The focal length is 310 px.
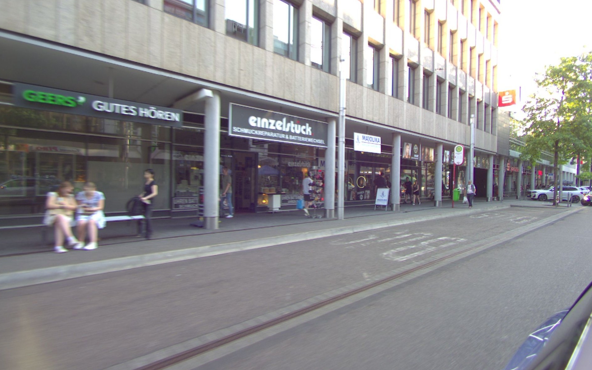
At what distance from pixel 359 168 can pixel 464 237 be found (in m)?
20.0

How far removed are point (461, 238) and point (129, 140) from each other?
12.1 meters

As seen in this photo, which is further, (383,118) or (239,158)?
(239,158)

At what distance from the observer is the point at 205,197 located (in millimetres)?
8651

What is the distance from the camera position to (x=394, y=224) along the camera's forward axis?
11.0 meters

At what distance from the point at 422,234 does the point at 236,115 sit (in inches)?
254

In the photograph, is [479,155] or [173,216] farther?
[479,155]

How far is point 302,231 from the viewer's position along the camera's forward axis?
26.6 feet

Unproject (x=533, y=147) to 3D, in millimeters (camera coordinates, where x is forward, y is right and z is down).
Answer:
(24997, 19052, -2893)

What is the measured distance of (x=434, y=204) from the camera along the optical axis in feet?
64.0

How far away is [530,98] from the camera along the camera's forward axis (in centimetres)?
2487

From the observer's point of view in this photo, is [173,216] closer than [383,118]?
Yes

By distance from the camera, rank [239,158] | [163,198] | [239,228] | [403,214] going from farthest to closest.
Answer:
[239,158] → [403,214] → [163,198] → [239,228]

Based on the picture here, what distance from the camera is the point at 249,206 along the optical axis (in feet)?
51.0

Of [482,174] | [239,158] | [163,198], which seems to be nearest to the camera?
[163,198]

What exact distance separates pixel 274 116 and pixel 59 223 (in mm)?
6452

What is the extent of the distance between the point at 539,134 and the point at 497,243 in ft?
73.9

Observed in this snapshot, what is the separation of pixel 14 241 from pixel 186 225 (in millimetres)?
3861

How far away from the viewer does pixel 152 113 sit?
7.57m

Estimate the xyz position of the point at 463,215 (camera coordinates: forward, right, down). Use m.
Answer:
(14.62, 7.88, 1.37)

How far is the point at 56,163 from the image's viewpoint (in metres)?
8.84

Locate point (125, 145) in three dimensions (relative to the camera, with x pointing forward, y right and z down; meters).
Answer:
(12.01, -6.72, -1.47)

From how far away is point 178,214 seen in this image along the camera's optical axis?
11.2 meters
